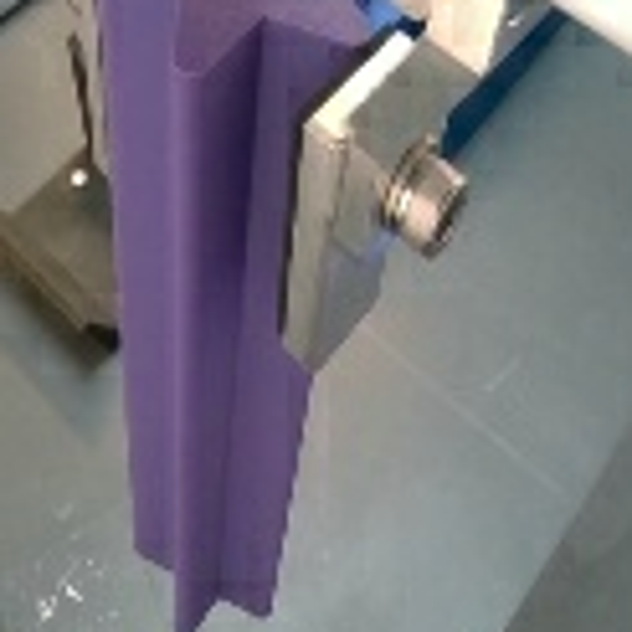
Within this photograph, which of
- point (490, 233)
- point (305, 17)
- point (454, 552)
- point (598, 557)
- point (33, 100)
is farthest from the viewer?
point (33, 100)

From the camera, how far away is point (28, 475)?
17.36 inches

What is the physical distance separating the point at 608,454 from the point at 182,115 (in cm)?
39.9

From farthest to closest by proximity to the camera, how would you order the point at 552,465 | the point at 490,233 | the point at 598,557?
the point at 490,233 > the point at 552,465 > the point at 598,557

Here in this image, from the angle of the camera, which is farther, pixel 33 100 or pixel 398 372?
pixel 33 100

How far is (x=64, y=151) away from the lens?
0.574 m

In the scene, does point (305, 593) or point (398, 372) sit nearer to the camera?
point (305, 593)

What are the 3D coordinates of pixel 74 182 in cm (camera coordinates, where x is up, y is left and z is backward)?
(7.0, 16.8, -54.4)

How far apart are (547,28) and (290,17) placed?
550mm

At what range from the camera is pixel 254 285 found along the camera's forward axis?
0.148 m

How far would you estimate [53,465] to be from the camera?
0.445 meters

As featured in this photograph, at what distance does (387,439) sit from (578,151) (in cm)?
22.5

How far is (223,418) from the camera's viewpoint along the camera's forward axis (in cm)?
16.8

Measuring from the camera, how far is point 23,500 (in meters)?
0.433

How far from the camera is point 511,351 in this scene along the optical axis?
49.6 cm

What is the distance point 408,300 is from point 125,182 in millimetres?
388

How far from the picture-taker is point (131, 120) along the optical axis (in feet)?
0.426

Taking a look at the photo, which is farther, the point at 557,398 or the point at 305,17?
the point at 557,398

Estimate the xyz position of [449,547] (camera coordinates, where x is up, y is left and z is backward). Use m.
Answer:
(-0.092, -0.069, -0.432)

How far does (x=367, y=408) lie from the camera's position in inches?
18.61

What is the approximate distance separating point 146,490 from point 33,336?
32.9 cm

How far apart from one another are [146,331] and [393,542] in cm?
29.8

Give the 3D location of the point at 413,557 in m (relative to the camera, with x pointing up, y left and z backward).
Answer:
(-0.095, -0.050, -0.428)
